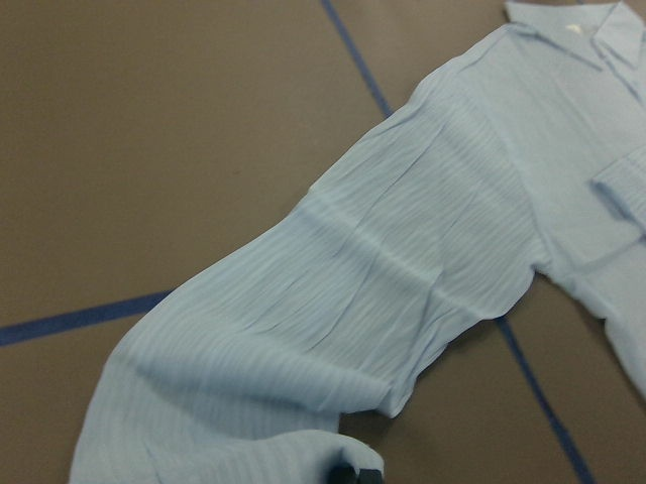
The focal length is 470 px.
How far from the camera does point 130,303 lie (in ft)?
0.841

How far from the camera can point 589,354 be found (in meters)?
0.322

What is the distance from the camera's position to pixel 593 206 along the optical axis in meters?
0.405

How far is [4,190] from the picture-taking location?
0.271 m

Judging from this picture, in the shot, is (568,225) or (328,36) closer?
(568,225)

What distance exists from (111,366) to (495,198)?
0.300 m

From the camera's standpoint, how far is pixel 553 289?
0.344m

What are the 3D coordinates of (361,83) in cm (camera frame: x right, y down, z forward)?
(3.4, -14.2, 41.3)

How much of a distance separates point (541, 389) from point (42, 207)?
32.3 cm

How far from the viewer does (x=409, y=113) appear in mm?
402

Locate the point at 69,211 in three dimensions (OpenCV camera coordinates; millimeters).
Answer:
(-149, -20, 275)

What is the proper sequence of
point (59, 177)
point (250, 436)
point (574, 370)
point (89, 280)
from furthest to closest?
point (574, 370), point (59, 177), point (89, 280), point (250, 436)

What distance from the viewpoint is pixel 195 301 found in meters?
0.265

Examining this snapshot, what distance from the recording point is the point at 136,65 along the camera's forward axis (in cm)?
35.2

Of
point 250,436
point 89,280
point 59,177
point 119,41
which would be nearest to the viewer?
point 250,436

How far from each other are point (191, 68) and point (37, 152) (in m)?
0.133

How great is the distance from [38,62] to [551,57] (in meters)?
0.509

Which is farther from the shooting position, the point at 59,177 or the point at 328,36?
the point at 328,36

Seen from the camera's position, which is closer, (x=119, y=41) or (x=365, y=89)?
(x=119, y=41)

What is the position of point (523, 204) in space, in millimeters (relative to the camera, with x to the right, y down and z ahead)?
(163, -33, 383)

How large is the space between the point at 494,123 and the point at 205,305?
1.034ft

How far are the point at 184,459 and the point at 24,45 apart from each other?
0.306 metres

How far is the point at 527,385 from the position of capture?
0.296 m
